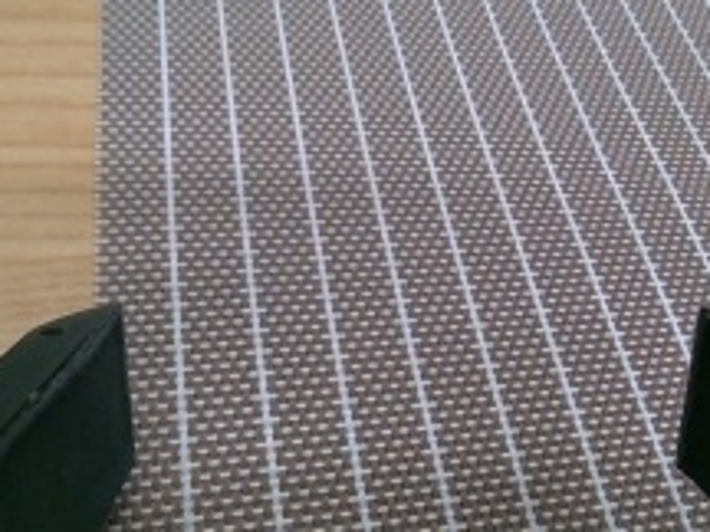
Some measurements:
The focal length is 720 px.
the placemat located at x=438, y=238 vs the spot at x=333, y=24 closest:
placemat located at x=438, y=238
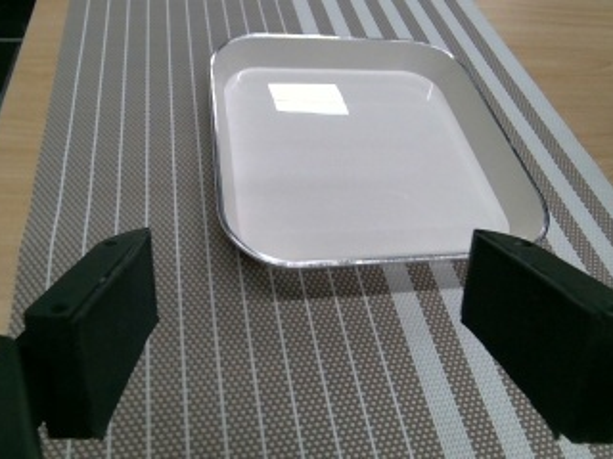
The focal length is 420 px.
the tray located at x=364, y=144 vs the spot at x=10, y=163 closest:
spot at x=10, y=163
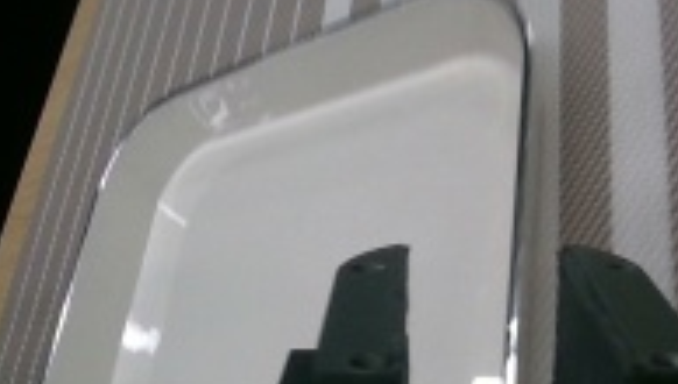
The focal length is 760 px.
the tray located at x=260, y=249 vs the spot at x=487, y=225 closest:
spot at x=487, y=225
